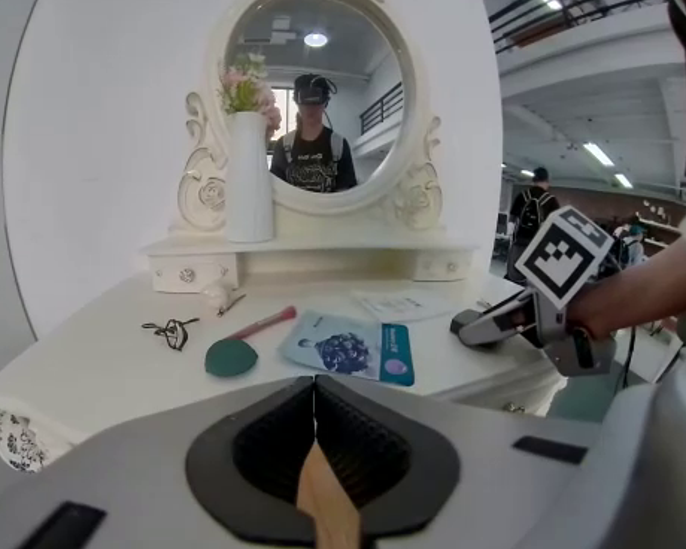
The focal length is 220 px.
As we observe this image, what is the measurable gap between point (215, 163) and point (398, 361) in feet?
1.632

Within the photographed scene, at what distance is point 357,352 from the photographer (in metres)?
0.250

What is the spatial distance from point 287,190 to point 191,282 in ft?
0.908

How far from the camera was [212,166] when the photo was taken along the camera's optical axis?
0.401 m

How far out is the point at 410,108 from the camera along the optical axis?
0.500 m

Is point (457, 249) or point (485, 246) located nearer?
point (457, 249)

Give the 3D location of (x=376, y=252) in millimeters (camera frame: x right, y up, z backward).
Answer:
(87, 56, -581)

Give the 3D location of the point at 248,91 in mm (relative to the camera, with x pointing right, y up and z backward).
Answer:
(-153, 315, -297)

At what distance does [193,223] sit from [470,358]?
55.6 centimetres

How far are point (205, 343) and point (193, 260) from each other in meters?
0.188

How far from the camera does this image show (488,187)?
665mm

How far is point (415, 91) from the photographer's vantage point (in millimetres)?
481

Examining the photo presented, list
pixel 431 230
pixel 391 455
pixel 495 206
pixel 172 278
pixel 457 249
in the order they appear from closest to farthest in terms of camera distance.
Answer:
pixel 391 455
pixel 172 278
pixel 457 249
pixel 431 230
pixel 495 206

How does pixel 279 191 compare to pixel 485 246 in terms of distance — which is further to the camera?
pixel 485 246

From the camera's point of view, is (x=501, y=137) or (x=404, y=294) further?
(x=501, y=137)

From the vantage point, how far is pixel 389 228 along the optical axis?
0.581m

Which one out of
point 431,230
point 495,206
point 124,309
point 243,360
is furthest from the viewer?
point 495,206

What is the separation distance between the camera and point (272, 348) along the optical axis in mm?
245

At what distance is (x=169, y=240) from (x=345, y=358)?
43.2 cm

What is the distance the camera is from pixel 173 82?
0.317 metres

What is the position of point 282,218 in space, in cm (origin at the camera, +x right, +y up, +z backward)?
(-13.5, 12.8, -48.6)

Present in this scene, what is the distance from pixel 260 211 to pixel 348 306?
0.775 ft

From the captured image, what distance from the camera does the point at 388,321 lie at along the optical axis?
1.067 feet
